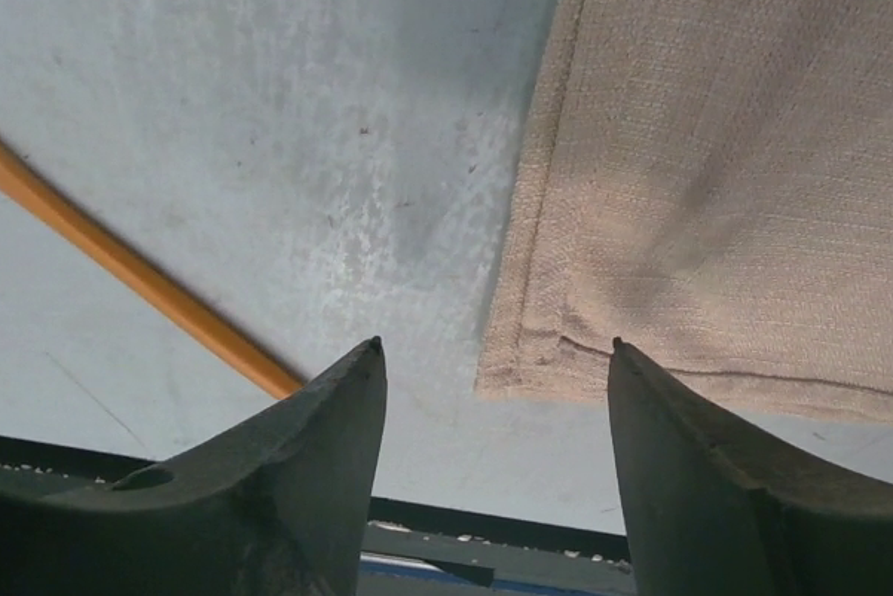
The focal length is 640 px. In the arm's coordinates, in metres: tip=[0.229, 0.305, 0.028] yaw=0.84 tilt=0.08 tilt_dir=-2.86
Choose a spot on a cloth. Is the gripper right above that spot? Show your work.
Cloth: pixel (819, 205)
Going straight down, the gripper lands at: (500, 299)
Error right in the image ≈ 0.065 m
Error up in the image ≈ 0.035 m
Image right, in the arm's axes = (cos(yaw), sin(yaw)) = (cos(0.84), sin(0.84)) = (0.667, 0.745)
Image up, in the arm's axes = (-sin(yaw), cos(yaw)) = (-0.745, 0.667)
Move = error right × image right + error up × image up = 0.065 × (0.667, 0.745) + 0.035 × (-0.745, 0.667) = (0.017, 0.072) m
New position = tip + move = (0.229, 0.305) + (0.017, 0.072) = (0.246, 0.377) m
Length of the move = √(0.017² + 0.072²) = 0.074 m
Lined up (within 0.02 m)? 0.074 ≥ 0.02, so no
